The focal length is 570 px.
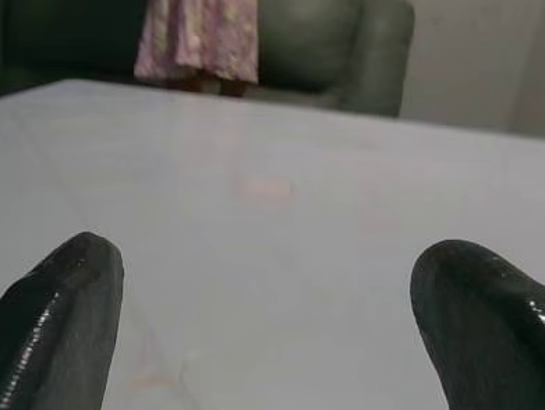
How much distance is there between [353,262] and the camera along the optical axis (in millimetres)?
394

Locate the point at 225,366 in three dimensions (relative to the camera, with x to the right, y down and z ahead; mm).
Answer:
(-23, 77, 266)

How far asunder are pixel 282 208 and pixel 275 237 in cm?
5.9

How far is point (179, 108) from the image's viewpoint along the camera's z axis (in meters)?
0.82

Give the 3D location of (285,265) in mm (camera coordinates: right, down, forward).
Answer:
(8, 41, 375)

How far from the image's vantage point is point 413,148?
81.5cm

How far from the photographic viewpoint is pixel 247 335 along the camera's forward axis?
0.961ft

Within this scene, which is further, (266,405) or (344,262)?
(344,262)

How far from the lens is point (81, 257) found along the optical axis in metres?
0.09

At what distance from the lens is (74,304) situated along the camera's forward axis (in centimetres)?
7.2

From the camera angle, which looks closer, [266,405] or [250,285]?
[266,405]

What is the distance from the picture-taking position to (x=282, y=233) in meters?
0.42

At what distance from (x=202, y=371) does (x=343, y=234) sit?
203 millimetres

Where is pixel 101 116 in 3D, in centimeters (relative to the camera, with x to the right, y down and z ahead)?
(-22.8, -11.7, 74.3)

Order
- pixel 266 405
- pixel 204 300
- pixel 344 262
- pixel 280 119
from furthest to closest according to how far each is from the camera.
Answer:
pixel 280 119 → pixel 344 262 → pixel 204 300 → pixel 266 405

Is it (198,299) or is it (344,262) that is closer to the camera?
(198,299)

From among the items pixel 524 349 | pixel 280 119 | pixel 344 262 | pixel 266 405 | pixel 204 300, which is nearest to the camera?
pixel 524 349

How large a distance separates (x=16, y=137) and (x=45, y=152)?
0.07m

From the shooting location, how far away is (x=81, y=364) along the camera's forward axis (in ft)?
0.24

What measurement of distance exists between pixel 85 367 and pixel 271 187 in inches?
17.29

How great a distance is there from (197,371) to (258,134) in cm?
54.6

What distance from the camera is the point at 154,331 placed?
0.28 meters

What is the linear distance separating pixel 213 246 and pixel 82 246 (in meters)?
0.30
